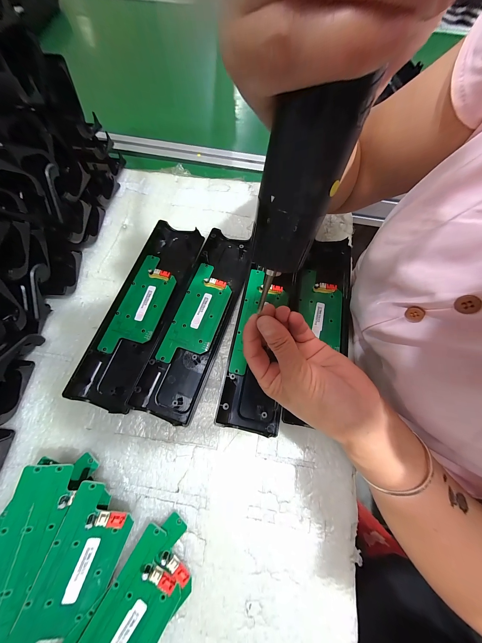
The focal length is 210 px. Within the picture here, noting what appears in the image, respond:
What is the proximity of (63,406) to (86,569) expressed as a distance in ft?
0.47

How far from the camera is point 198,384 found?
24.5 centimetres

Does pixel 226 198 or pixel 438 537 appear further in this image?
pixel 226 198

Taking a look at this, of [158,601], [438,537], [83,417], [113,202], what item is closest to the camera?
[438,537]

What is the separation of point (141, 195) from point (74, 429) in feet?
1.12

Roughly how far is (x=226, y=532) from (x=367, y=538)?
58.2 cm

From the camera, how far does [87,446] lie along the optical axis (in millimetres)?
223

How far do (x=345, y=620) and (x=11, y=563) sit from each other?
0.28 m

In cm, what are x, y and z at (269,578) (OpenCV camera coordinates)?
(2.5, 22.9, 18.9)

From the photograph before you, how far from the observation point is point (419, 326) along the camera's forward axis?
15.4 cm

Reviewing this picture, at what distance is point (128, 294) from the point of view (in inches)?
10.79

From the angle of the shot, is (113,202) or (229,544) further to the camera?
(113,202)

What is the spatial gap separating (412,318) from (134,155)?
50.3 centimetres

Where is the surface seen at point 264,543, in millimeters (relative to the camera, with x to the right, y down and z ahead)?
(22, 207, 198)

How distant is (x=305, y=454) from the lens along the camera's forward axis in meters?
0.22

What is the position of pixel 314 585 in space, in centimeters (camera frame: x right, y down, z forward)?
(6.5, 23.2, 18.7)

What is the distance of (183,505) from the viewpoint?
0.21 meters

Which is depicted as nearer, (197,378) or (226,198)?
(197,378)

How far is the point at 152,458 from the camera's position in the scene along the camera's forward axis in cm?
22.0

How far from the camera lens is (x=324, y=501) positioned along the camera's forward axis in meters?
0.21

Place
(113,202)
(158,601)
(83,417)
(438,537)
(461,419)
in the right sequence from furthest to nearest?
1. (113,202)
2. (83,417)
3. (158,601)
4. (438,537)
5. (461,419)

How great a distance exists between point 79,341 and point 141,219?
0.20 m

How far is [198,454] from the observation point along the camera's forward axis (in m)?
0.22
